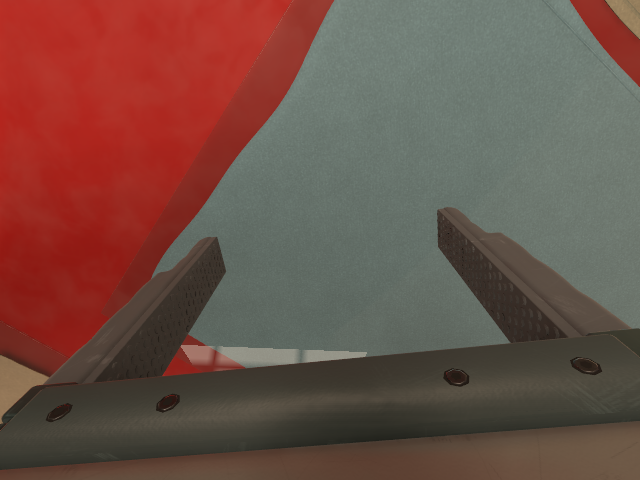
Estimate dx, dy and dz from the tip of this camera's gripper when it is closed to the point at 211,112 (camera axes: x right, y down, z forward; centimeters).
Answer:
(-10.4, -11.9, 11.4)

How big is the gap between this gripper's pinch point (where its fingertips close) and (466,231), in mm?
79

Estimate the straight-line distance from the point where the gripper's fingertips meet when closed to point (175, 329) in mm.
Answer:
97

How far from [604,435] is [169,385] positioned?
0.08 meters

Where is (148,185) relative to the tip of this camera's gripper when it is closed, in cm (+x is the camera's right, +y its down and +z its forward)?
(-17.6, -5.5, 14.0)

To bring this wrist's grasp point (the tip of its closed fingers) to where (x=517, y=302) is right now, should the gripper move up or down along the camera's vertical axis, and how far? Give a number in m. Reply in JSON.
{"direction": "down", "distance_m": 0.020}

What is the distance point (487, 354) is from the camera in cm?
7.2

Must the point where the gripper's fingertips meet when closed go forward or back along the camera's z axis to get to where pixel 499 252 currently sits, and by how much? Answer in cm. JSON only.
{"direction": "back", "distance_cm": 7.2}

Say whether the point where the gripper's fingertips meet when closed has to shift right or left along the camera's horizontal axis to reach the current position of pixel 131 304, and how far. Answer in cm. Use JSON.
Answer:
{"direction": "left", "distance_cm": 8.0}

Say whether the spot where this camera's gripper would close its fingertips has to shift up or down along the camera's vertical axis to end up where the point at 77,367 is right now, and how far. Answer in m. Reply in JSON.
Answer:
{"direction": "down", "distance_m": 0.037}

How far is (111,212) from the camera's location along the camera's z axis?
0.36 meters

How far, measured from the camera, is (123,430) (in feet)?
0.22

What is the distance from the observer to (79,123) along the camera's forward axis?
1.080 feet

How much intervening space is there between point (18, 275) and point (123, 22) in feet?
0.97

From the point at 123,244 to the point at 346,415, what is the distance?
37.8 centimetres

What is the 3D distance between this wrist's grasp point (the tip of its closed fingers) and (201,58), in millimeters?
217

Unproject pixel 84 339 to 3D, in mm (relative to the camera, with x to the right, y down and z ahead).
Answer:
(-283, 120, 420)

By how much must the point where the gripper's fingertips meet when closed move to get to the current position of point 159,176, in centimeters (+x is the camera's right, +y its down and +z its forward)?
(-16.3, -6.4, 13.7)

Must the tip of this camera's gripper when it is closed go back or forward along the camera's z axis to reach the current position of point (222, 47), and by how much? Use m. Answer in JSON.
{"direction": "forward", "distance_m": 0.094}

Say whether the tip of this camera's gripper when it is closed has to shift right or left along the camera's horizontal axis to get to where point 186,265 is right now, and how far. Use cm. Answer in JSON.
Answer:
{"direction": "left", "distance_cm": 7.0}
